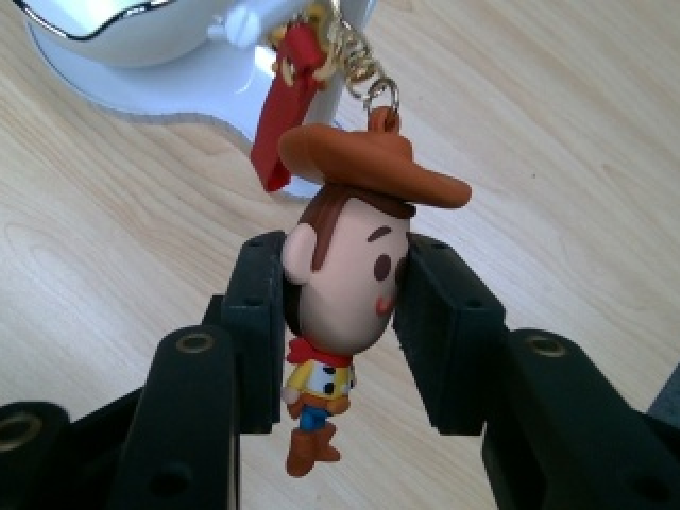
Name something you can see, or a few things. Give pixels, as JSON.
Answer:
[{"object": "red strap", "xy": [285, 113]}]

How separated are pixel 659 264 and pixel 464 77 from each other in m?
0.188

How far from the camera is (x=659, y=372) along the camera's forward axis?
32.8cm

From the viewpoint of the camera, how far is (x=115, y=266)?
0.924ft

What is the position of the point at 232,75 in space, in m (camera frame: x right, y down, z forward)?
(-0.068, -0.114, 0.288)

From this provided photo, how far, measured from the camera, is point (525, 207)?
0.325m

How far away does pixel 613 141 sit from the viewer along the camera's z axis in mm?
339

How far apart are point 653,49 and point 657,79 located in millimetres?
23

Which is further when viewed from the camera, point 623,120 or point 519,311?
point 623,120

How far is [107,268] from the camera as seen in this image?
0.281m

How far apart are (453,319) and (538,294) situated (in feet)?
0.886

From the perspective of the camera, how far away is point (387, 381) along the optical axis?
30.0cm

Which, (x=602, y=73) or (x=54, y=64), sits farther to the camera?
(x=602, y=73)

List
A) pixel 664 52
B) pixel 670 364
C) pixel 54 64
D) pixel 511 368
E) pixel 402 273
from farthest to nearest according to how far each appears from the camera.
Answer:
pixel 664 52, pixel 670 364, pixel 54 64, pixel 402 273, pixel 511 368

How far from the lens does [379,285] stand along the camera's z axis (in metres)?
0.094

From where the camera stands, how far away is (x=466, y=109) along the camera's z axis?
326 mm

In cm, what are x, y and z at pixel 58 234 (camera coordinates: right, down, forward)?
(-17.8, -1.3, 27.8)

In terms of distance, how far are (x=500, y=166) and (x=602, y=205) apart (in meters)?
0.077
